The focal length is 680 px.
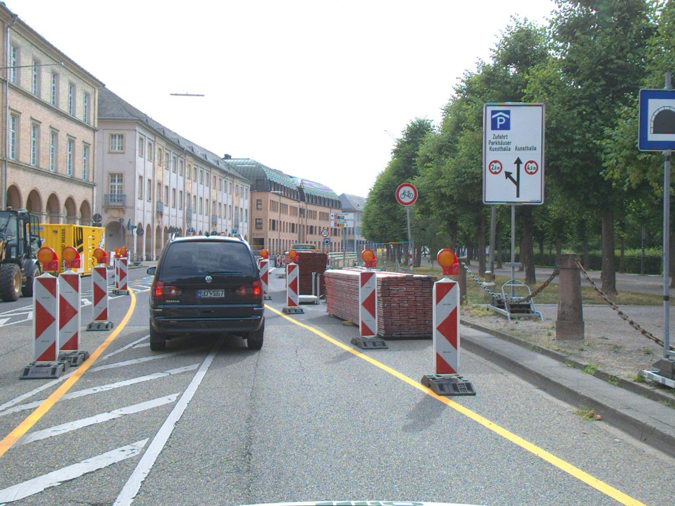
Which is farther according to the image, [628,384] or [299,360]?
[299,360]

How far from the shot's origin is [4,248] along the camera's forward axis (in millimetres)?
20625

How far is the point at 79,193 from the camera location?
49.8 m

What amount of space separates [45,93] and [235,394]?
41469 millimetres

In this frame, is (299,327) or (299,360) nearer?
(299,360)

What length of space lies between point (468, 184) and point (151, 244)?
5112 centimetres

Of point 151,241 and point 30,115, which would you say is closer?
point 30,115

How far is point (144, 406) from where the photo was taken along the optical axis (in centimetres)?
673

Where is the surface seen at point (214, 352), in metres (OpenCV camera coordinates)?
(-1.87, 1.44, 10.35)

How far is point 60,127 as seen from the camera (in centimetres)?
4603

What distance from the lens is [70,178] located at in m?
47.7

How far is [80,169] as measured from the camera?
49.8 metres

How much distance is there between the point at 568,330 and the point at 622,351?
107 cm

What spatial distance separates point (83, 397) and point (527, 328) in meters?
7.29

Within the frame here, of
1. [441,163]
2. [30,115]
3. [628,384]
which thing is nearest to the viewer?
[628,384]

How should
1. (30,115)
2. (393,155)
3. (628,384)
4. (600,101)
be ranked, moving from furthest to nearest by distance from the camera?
(393,155) > (30,115) > (600,101) > (628,384)

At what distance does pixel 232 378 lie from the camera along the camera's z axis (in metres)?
8.24

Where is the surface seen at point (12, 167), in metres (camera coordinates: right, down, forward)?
(-18.52, -4.63, 38.60)

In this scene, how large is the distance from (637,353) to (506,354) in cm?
165

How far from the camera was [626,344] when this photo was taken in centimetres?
935

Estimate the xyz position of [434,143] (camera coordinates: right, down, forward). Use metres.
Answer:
(4.95, -5.35, 34.91)

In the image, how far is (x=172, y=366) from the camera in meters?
9.17

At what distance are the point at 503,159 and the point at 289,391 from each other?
8535 millimetres
